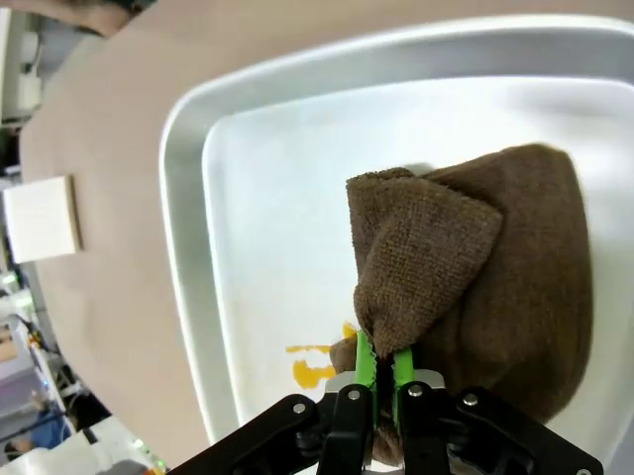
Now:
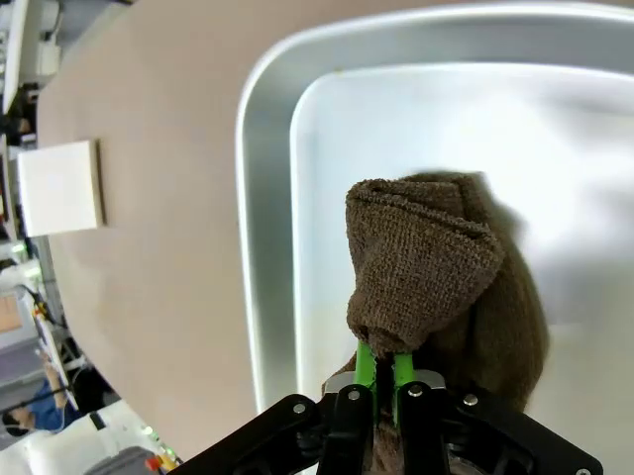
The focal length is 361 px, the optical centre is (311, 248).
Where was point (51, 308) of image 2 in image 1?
[44, 336]
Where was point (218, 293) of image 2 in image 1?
[168, 300]
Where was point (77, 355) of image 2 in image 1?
[73, 381]
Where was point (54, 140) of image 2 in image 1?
[36, 173]
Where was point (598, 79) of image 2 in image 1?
[419, 89]
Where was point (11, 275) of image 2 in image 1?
[4, 305]
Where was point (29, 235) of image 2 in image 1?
[17, 262]
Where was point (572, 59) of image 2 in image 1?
[391, 78]
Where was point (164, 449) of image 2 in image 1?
[155, 461]
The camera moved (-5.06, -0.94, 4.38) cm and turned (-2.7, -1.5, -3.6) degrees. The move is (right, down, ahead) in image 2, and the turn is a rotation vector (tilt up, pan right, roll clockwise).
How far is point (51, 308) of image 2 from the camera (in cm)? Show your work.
Match in image 1: (44, 336)
Lens distortion: too large to triangulate
Depth by eye ~ 169.5 cm
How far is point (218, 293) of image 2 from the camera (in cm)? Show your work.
Match in image 1: (168, 300)
Lens distortion: too large to triangulate
Depth by eye ~ 25.7 cm
